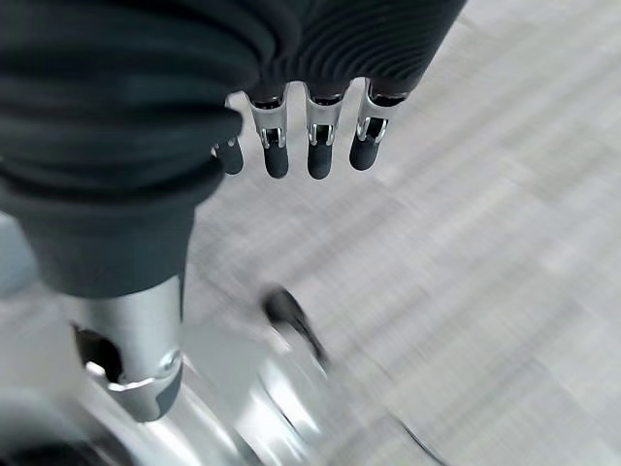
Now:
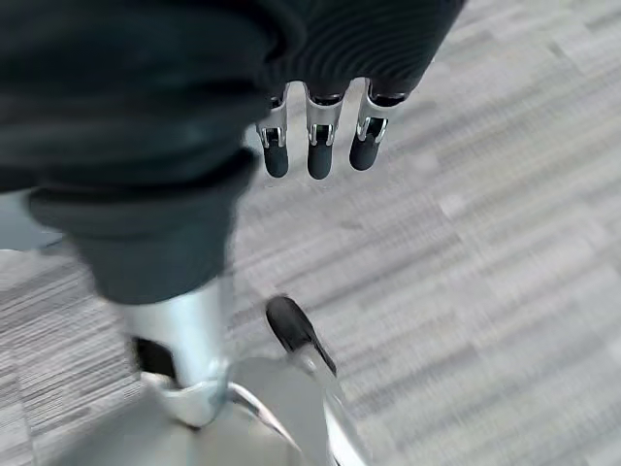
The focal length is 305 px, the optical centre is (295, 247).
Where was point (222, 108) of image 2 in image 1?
on the gripper
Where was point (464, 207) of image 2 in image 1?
[392, 170]
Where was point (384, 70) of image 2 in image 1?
on the gripper
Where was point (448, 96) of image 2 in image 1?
hidden
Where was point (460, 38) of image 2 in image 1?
hidden
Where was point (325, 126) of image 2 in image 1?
on the gripper
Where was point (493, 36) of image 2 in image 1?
hidden
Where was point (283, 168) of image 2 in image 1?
on the gripper
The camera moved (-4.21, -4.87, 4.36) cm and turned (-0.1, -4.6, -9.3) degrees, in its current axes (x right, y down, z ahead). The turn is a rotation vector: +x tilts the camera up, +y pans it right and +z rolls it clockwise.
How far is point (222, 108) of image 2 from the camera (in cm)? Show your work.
Same point in image 1: it moves with the camera, so can't triangulate
Estimated depth ≈ 6.2 cm
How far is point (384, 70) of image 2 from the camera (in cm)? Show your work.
Same point in image 1: it moves with the camera, so can't triangulate
Estimated depth ≈ 7.5 cm
